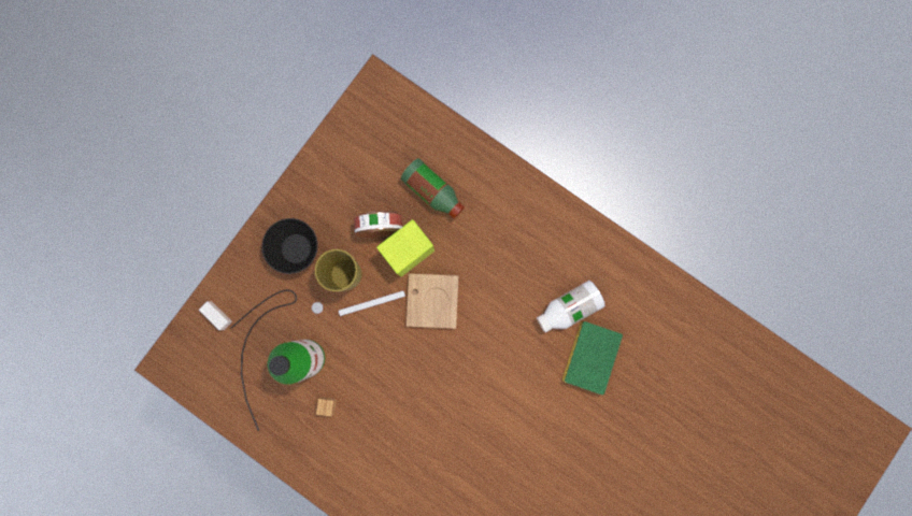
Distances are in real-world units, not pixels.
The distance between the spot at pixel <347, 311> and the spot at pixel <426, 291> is 14.8 cm.
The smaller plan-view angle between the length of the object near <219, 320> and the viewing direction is 47 degrees.
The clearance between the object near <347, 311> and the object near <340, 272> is 3.1 cm.
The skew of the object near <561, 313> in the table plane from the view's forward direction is 60 degrees.
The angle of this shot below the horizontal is 84 degrees.
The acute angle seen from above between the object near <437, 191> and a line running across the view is 42 degrees.
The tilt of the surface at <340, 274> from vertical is 90 degrees.
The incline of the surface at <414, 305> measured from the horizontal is 0 degrees.
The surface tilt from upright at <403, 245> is 90 degrees.
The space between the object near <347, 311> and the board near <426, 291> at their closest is 0.6 cm.
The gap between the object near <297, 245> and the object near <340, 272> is 2.3 cm.
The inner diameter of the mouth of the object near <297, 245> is 9.6 cm.
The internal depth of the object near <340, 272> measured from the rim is 10.1 cm.
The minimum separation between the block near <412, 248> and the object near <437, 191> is 4.4 cm.
